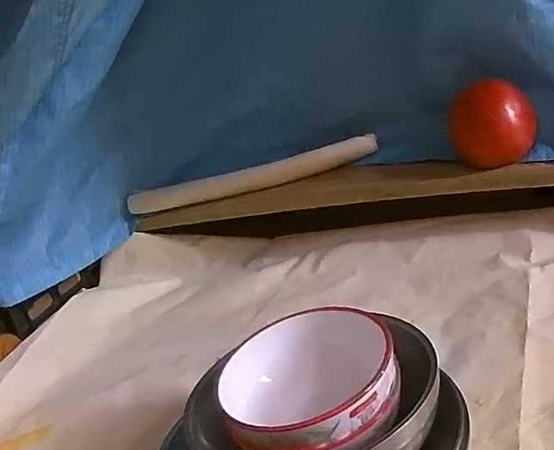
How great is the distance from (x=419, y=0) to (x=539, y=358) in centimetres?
31.0

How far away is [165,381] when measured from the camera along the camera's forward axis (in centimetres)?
44.3

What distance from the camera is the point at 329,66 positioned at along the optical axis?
0.562 m

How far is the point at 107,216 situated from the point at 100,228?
13 millimetres

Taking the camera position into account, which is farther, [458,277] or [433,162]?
[433,162]

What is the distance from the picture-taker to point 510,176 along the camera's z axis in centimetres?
46.9

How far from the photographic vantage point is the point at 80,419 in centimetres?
41.6

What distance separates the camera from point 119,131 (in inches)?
23.39

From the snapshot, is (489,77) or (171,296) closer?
(489,77)

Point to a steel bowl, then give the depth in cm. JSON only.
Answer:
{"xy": [406, 428], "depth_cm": 25.0}

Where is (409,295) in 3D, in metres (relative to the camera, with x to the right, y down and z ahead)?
(0.099, 0.052, 0.466)

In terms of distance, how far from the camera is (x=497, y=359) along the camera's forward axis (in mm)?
360

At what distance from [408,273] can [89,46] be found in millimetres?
316

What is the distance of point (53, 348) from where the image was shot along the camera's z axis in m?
0.496

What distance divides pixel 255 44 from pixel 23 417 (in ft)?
1.205

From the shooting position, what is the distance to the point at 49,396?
454 mm

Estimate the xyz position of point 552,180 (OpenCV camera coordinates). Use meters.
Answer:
(0.207, -0.039, 0.455)

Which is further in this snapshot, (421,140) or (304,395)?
(421,140)
